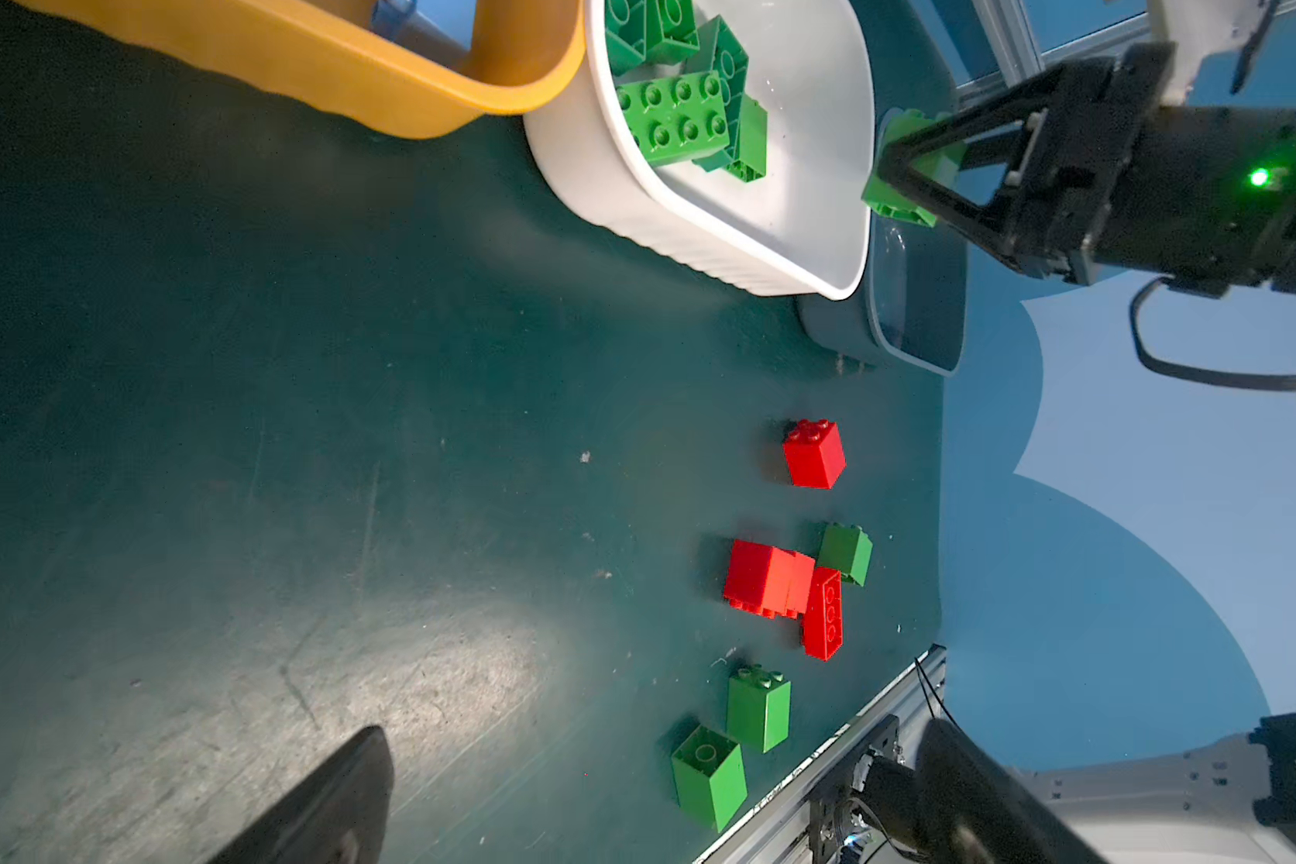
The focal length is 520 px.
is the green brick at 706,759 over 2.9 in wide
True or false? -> false
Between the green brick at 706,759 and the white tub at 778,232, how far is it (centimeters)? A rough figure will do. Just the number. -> 33
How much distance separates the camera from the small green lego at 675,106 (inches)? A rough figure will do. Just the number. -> 10
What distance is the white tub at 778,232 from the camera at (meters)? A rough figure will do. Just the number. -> 0.37
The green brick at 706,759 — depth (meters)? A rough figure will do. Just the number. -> 0.33
